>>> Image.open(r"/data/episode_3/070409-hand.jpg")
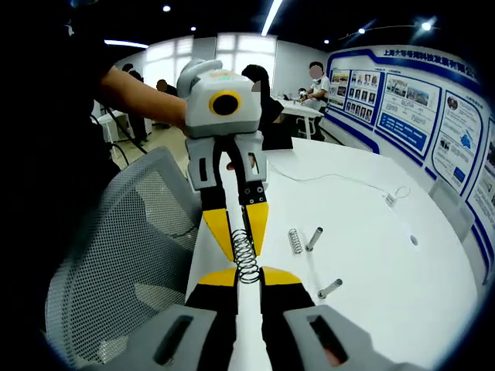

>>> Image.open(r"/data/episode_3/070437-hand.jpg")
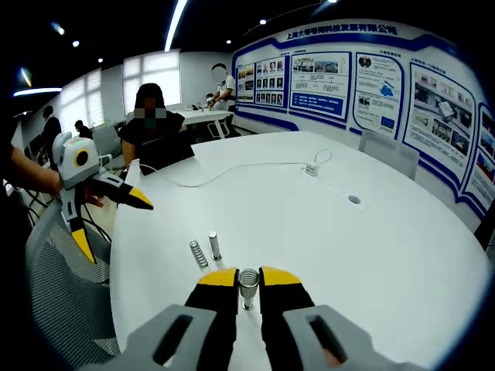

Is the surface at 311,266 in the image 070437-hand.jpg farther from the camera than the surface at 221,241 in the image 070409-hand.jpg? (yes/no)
yes
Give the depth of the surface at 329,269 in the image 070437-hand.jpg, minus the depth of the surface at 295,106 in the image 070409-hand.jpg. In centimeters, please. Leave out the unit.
-190.7
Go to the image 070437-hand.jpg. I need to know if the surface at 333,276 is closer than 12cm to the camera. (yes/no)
no
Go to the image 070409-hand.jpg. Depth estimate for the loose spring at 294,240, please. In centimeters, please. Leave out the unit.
29.2
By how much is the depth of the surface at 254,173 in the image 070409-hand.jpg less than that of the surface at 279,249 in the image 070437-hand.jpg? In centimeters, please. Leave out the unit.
11.2
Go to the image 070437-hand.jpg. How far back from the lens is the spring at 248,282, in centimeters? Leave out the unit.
11.0
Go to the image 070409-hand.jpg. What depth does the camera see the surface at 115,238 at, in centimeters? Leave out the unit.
16.6
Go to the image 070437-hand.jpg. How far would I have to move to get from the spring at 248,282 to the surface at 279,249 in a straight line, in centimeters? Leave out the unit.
16.9
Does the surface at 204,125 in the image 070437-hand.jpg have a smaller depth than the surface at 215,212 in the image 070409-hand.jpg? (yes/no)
no
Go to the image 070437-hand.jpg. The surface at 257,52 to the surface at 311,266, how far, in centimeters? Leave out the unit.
411.4
